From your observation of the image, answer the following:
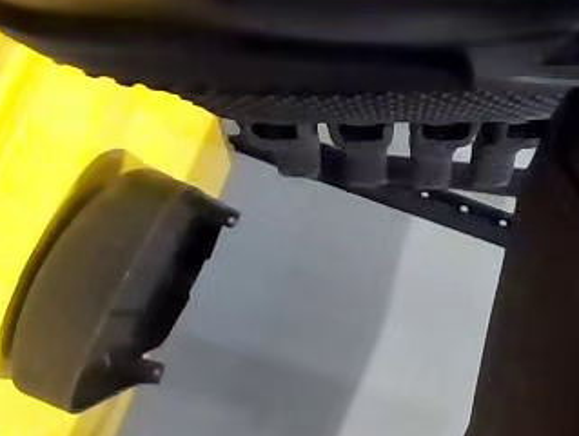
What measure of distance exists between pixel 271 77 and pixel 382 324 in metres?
0.612

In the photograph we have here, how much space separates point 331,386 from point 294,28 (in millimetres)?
626

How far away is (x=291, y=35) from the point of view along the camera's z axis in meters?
0.054

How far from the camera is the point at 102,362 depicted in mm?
293

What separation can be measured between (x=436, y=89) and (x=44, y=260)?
0.848ft

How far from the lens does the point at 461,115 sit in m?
0.075

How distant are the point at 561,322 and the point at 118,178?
0.887ft

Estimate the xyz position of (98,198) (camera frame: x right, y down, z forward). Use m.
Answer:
(-0.091, -0.009, 0.291)

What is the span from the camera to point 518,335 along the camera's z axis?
6.0 centimetres

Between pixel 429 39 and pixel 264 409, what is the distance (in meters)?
0.640

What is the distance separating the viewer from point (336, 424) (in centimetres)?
62.6

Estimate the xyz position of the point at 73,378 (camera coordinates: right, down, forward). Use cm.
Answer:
(-9.9, 7.6, 28.0)

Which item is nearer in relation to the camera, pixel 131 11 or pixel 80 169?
pixel 131 11

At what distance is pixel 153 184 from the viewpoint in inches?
11.40

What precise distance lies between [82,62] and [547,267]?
2.27 inches

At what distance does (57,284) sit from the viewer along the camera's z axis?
27.9 centimetres

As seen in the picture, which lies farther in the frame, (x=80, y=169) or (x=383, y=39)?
(x=80, y=169)

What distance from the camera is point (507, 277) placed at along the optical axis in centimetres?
6.4

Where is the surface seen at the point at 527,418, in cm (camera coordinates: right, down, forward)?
(2.7, 2.3, 5.7)

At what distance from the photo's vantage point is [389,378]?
24.84 inches
